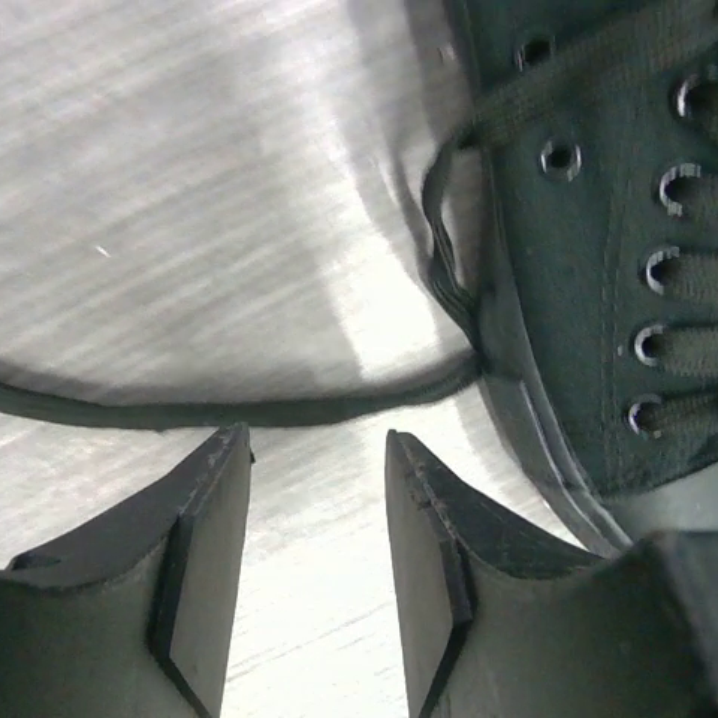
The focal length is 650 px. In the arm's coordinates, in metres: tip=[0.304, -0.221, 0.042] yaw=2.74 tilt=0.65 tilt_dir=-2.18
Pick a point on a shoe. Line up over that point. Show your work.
Shoe: at (645, 320)
Where the gripper would land: (298, 406)
Offset right in the image ≈ 0.068 m
Offset up in the image ≈ 0.030 m
Image right, in the arm's axes = (cos(yaw), sin(yaw)) = (cos(2.74), sin(2.74)) = (-0.920, 0.391)
Image up, in the arm's axes = (-sin(yaw), cos(yaw)) = (-0.391, -0.920)
Move = offset right × image right + offset up × image up = 0.068 × (-0.920, 0.391) + 0.030 × (-0.391, -0.920) = (-0.074, -0.001) m
Target = tip + move = (0.304, -0.221) + (-0.074, -0.001) = (0.230, -0.222) m
Distance to move = √((-0.074)² + (-0.001)²) = 0.074 m
Lined up before the move (within 0.02 m)? 0.074 ≥ 0.02, so no
